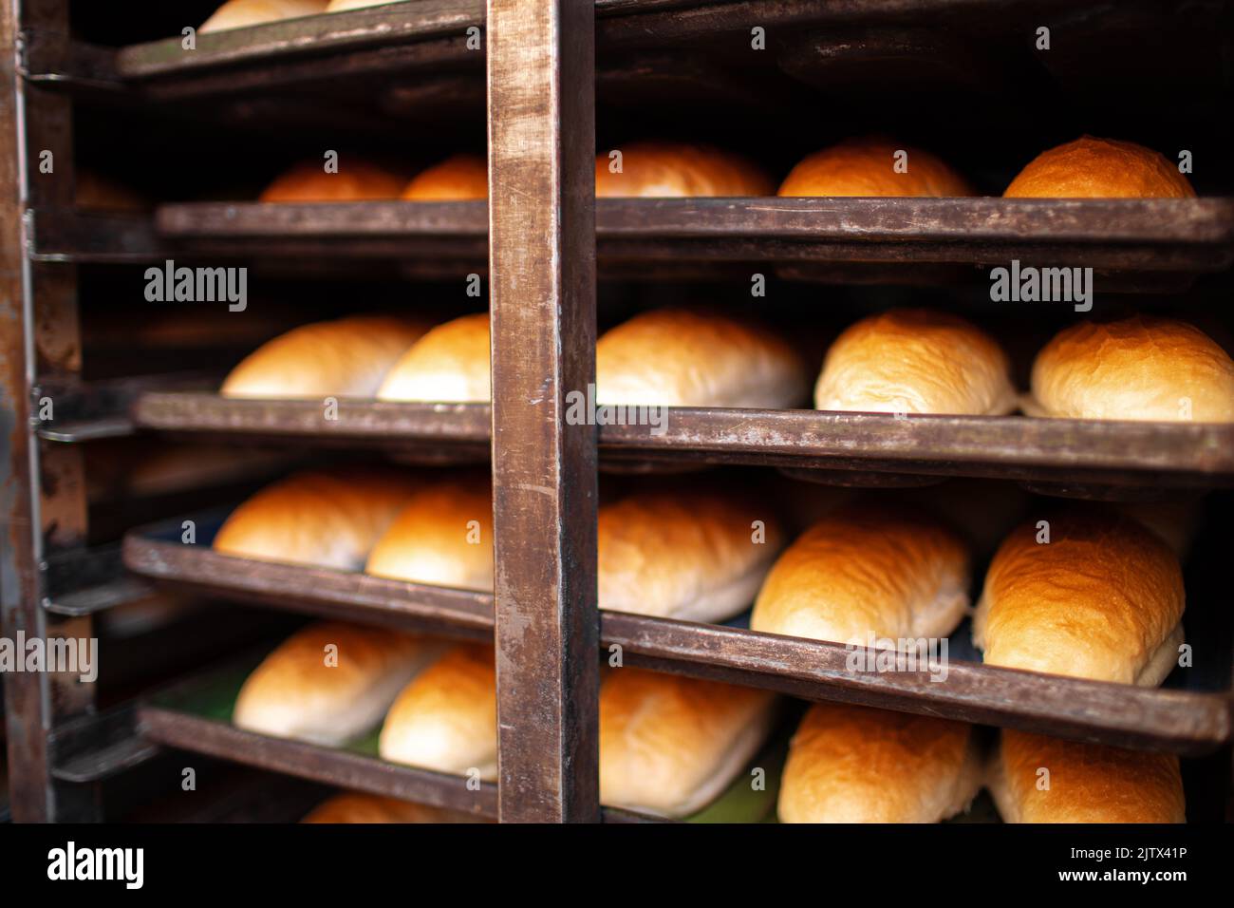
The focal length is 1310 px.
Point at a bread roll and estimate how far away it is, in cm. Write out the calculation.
Location: (867, 579)
Opposite edges: (760, 595), (967, 565)
Apparent span = √((967 − 760)² + (595 − 565)²) = 209 px
Real span ≈ 11.0 cm
Distance from the camera = focal length × real span ÷ apparent span = 1310 × 11.0 ÷ 209 = 68.9 cm
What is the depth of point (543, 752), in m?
0.640
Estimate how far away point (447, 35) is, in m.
0.657
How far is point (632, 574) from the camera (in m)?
0.718
